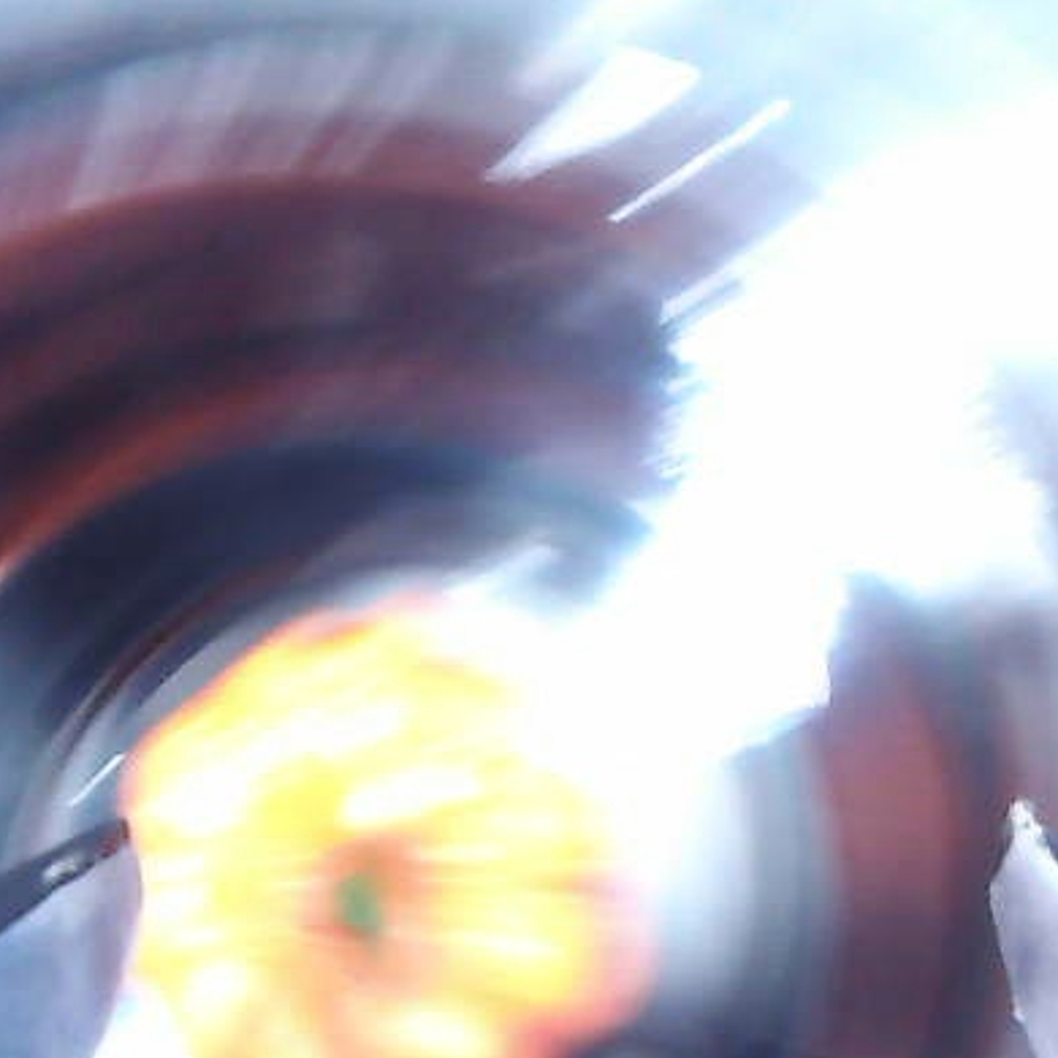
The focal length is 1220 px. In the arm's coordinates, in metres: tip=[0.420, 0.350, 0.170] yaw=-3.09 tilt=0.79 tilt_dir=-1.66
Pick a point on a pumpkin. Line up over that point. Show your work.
Pumpkin: at (375, 877)
Spot straight below the gripper: (524, 920)
Gap right in the picture ≈ -0.022 m
Gap up in the picture ≈ 0.005 m
Picture right, in the arm's axes = (cos(yaw), sin(yaw)) = (cos(-3.09), sin(-3.09)) = (-0.999, -0.052)
Picture up, in the arm's axes = (-sin(yaw), cos(yaw)) = (0.052, -0.999)
Move = gap right × picture right + gap up × picture up = -0.022 × (-0.999, -0.052) + 0.005 × (0.052, -0.999) = (0.022, -0.004) m
New position = tip + move = (0.420, 0.350) + (0.022, -0.004) = (0.442, 0.346) m
Length of the move = √(0.022² + (-0.004)²) = 0.022 m
Already lined up (within 0.02 m)? 0.022 ≥ 0.02, so no
